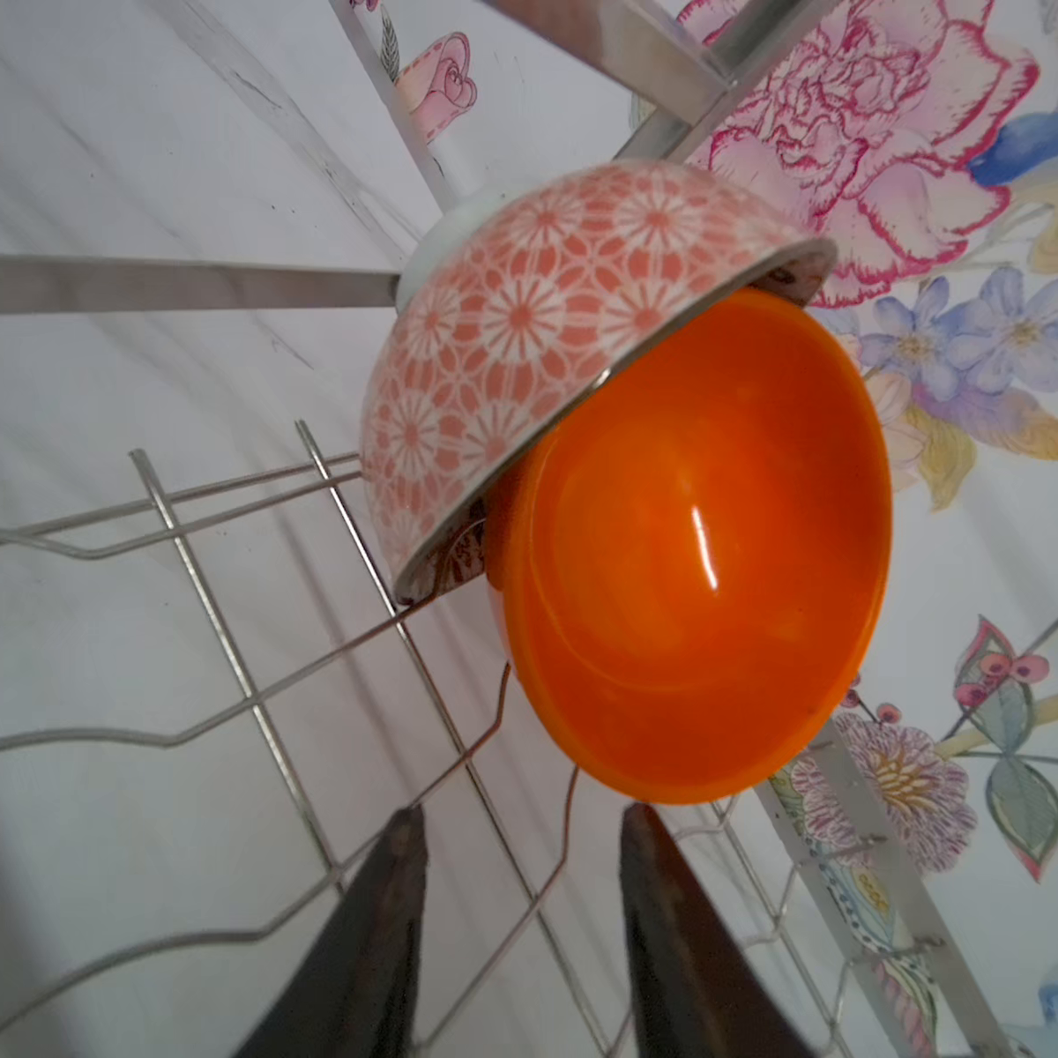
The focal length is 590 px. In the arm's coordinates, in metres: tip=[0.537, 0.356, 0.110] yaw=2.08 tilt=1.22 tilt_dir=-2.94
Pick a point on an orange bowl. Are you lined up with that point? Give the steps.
Orange bowl: pixel (692, 569)
Going straight down, the gripper lands at: (297, 891)
Error right in the image ≈ 0.050 m
Error up in the image ≈ 0.065 m
Image right, in the arm's axes = (cos(yaw), sin(yaw)) = (cos(2.08), sin(2.08)) = (-0.487, 0.873)
Image up, in the arm's axes = (-sin(yaw), cos(yaw)) = (-0.873, -0.487)
Move = error right × image right + error up × image up = 0.050 × (-0.487, 0.873) + 0.065 × (-0.873, -0.487) = (-0.081, 0.012) m
Goal = tip + move = (0.537, 0.356) + (-0.081, 0.012) = (0.456, 0.368) m
Length of the move = √((-0.081)² + 0.012²) = 0.082 m
Lined up (within 0.02 m)? 0.082 ≥ 0.02, so no
